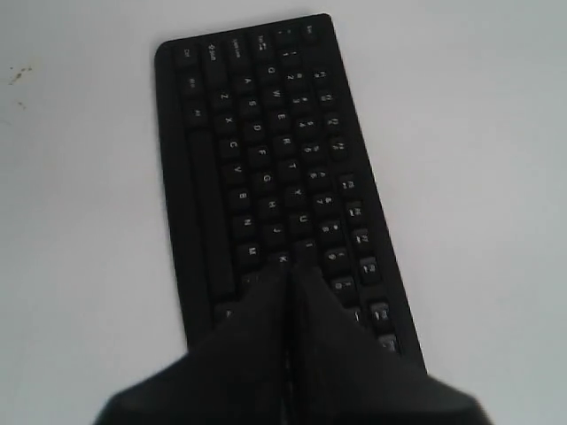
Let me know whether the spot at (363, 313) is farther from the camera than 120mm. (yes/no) Yes
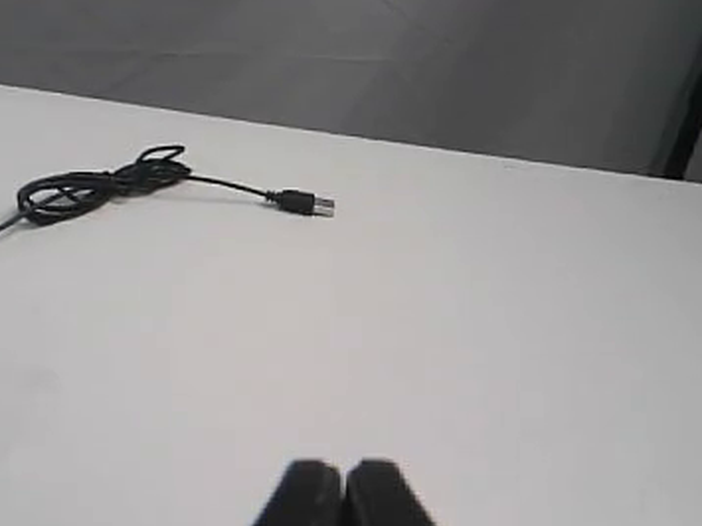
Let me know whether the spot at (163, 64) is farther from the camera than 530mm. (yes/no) Yes
